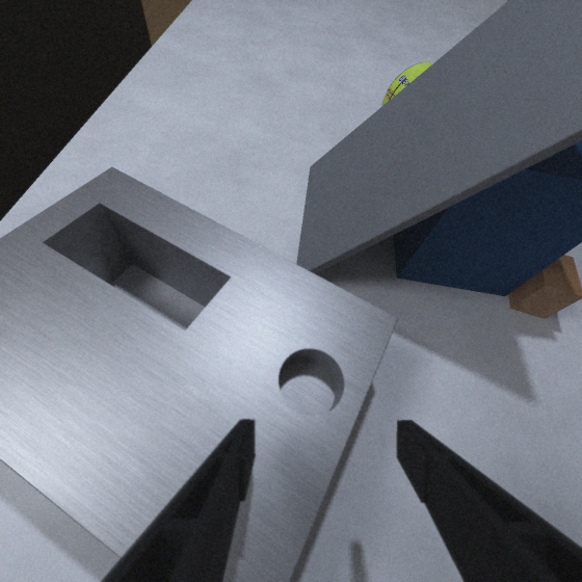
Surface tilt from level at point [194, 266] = 90 degrees
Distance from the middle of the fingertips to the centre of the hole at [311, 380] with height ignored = 28 mm
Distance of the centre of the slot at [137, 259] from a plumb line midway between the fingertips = 132 mm
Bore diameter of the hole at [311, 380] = 32 mm
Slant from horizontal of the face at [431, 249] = 90 degrees
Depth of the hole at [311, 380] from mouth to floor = 20 mm
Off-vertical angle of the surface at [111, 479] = 90 degrees
